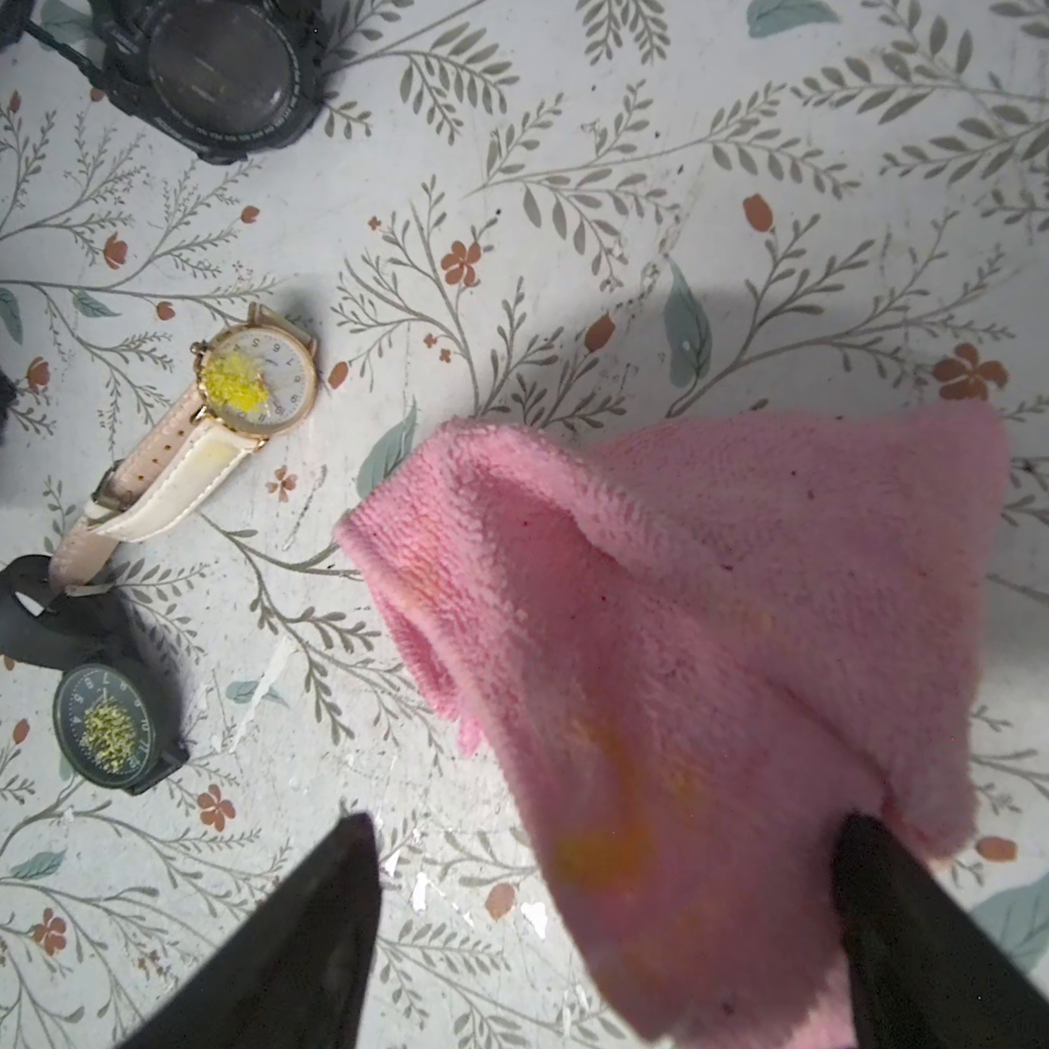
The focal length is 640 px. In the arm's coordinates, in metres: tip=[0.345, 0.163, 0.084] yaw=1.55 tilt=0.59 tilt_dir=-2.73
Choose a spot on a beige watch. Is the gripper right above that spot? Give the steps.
Beige watch: at (250, 393)
Going straight down, the gripper lands at: (697, 714)
Error right in the picture: about -0.128 m
Error up in the picture: about 0.081 m
Picture right, in the arm's axes = (cos(yaw), sin(yaw)) = (cos(1.55), sin(1.55)) = (0.021, 1.000)
Picture up, in the arm's axes = (-sin(yaw), cos(yaw)) = (-1.000, 0.021)
Move = error right * picture right + error up * picture up = -0.128 * (0.021, 1.000) + 0.081 * (-1.000, 0.021) = (-0.084, -0.126) m
Goal = tip + move = (0.345, 0.163) + (-0.084, -0.126) = (0.261, 0.037) m
Length of the move = sqrt((-0.084)^2 + (-0.126)^2) = 0.151 m
Lined up (within 0.02 m)? 0.151 >= 0.02, so no
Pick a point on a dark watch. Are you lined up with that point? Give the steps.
Dark watch: at (111, 714)
Going straight down, the gripper lands at: (697, 714)
Error right in the picture: about -0.187 m
Error up in the picture: about -0.011 m
Picture right, in the arm's axes = (cos(yaw), sin(yaw)) = (cos(1.55), sin(1.55)) = (0.021, 1.000)
Picture up, in the arm's axes = (-sin(yaw), cos(yaw)) = (-1.000, 0.021)
Move = error right * picture right + error up * picture up = -0.187 * (0.021, 1.000) + (-0.011) * (-1.000, 0.021) = (0.007, -0.187) m
Goal = tip + move = (0.345, 0.163) + (0.007, -0.187) = (0.352, -0.024) m
Length of the move = sqrt(0.007^2 + (-0.187)^2) = 0.187 m
Lined up (within 0.02 m)? 0.187 >= 0.02, so no
